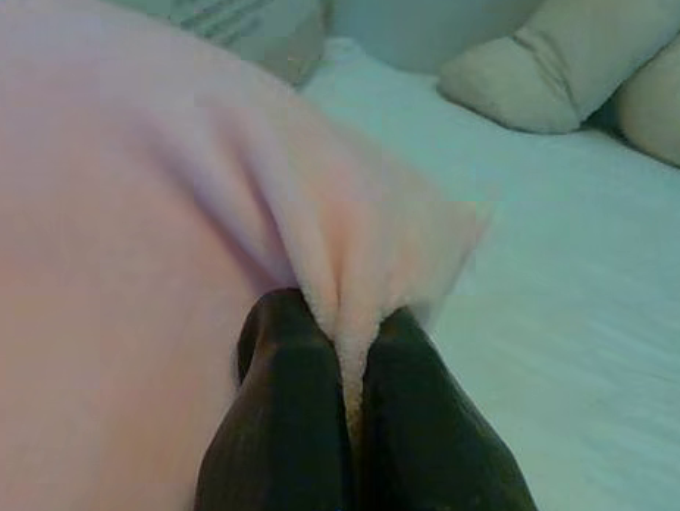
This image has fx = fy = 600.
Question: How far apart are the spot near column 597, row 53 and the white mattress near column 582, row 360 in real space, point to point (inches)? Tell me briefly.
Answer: Around 22 inches, point to point.

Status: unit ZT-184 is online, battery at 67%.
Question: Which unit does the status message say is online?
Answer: ZT-184

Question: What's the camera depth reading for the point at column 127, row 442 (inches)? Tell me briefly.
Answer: 3 inches or so.

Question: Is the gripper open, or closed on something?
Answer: Closed on something

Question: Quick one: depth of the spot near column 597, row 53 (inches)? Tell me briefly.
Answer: 34 inches from the camera.

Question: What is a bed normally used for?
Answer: It is normally used for sleeping or resting on.

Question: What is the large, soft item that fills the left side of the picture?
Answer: A pink piece of fabric

